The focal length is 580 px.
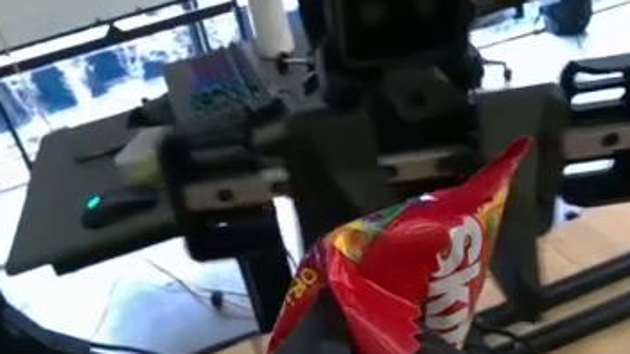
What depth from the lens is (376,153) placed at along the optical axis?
197 millimetres

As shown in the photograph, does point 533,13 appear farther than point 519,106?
Yes

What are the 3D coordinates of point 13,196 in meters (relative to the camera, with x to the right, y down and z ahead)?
(-1.845, 0.122, 3.507)

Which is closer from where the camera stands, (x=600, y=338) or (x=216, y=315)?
(x=600, y=338)

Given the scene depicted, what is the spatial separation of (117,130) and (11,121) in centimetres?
217.3

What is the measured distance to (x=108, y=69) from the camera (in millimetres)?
3092

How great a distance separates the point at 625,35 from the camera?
3.436m

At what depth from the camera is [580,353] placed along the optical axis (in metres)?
0.610

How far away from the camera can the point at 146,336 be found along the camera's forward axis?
211.7 cm

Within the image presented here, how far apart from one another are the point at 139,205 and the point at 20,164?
2.913m

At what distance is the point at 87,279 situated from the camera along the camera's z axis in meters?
2.589

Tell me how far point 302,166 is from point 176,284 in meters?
2.309

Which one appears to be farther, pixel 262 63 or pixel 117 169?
pixel 262 63

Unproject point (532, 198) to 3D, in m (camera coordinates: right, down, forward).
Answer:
(0.074, 0.008, 0.201)

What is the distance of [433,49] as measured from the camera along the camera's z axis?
0.726 feet

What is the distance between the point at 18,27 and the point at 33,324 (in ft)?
8.671

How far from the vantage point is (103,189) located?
1.049 m
